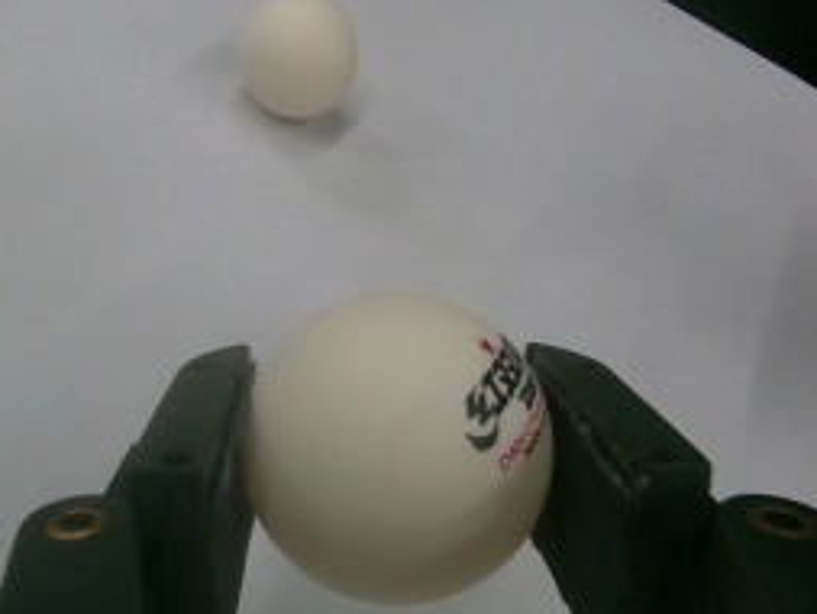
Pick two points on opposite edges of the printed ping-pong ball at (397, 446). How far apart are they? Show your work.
Real span ≈ 3.2 cm
Edge pixels: (397, 295), (397, 602)
Span in the image = 602 − 295 = 307 px
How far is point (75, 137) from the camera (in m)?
0.215
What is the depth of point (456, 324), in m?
0.068
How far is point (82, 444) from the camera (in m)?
0.163
